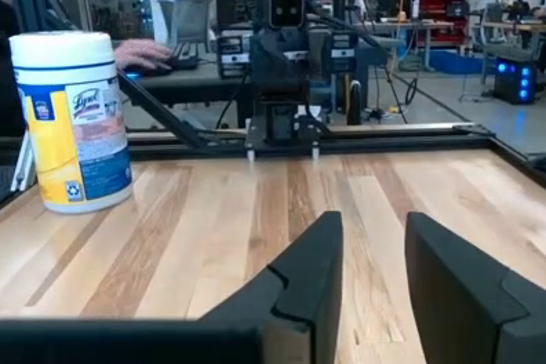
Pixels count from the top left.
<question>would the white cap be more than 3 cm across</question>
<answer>yes</answer>
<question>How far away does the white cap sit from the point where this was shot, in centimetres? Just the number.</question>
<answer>49.5</answer>
